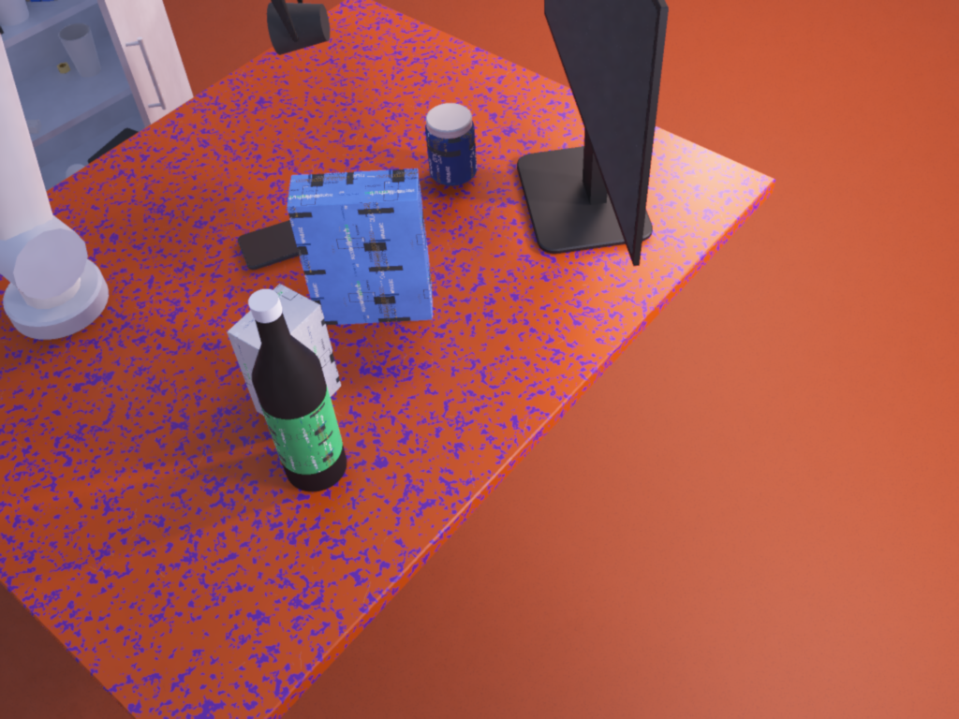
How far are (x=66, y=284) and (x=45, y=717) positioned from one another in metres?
0.812

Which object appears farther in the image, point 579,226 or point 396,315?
point 579,226

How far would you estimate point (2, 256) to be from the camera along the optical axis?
126.5cm

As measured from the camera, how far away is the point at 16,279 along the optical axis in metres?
1.263

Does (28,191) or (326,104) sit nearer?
(28,191)

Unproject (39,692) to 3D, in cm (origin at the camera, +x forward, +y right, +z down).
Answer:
(170.8, -75.7, 57.3)

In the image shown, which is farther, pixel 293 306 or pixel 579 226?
pixel 579 226

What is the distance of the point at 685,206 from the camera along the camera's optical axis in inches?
58.17

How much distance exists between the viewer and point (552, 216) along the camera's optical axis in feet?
4.797

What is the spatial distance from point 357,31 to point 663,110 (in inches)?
42.97

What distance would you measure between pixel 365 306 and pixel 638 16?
0.526 m

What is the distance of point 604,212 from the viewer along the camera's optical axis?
146.2 centimetres

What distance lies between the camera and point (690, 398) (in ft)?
6.682

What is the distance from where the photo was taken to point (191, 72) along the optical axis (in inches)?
111.79

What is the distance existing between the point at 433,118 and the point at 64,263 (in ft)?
1.818

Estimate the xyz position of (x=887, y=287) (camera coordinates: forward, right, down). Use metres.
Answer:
(2.202, 0.905, -0.159)

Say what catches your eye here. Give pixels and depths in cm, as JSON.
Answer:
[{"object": "cup", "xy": [303, 24], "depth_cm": 145.8}, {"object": "box", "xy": [362, 244], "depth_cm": 124.4}]

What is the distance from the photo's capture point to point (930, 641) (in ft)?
5.551
